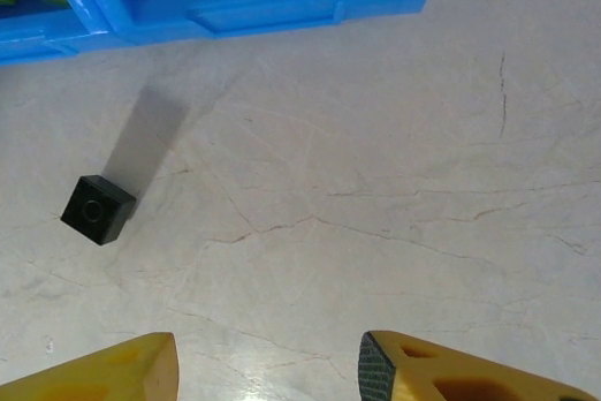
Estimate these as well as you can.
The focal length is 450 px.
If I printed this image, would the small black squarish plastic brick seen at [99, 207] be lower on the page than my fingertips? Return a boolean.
False.
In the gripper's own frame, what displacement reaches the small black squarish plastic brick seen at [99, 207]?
Left: 100 mm, down: 60 mm and forward: 170 mm.
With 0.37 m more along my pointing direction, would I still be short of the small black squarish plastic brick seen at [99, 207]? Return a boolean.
False
